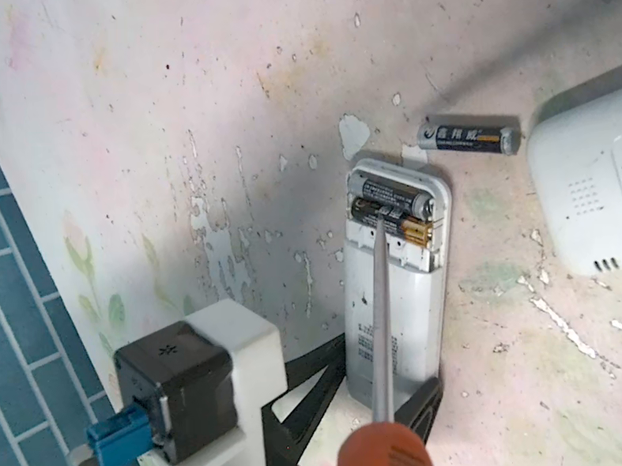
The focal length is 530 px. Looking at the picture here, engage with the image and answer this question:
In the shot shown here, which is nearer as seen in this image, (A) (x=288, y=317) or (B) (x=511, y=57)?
(B) (x=511, y=57)

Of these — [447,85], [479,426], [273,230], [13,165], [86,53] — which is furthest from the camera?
[13,165]

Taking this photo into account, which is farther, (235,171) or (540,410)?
(235,171)

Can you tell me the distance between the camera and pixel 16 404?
630 millimetres

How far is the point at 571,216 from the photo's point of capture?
0.178 meters

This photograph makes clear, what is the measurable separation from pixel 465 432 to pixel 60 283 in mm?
502

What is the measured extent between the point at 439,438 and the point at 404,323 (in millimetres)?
74

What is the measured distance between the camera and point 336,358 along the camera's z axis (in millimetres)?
287

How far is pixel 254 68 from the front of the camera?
0.974ft

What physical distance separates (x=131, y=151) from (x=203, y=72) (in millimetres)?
115

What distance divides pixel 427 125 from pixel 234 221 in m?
0.165

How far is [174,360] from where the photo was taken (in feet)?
0.556

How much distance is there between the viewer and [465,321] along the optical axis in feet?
0.796

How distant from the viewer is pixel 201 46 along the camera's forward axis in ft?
1.059

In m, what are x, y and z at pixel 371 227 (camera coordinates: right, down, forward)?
(0.030, -0.001, 0.249)

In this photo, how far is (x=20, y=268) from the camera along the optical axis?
2.203ft

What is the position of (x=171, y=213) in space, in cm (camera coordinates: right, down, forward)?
(-9.8, -1.0, 40.5)

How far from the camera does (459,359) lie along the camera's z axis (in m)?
0.251

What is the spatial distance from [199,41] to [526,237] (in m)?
0.213

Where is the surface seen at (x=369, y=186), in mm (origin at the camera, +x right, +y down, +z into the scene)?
(29, -19, 250)

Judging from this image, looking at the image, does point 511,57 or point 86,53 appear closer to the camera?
point 511,57

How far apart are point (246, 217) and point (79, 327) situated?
0.368m

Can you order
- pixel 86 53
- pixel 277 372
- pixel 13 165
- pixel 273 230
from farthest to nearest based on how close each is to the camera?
1. pixel 13 165
2. pixel 86 53
3. pixel 273 230
4. pixel 277 372
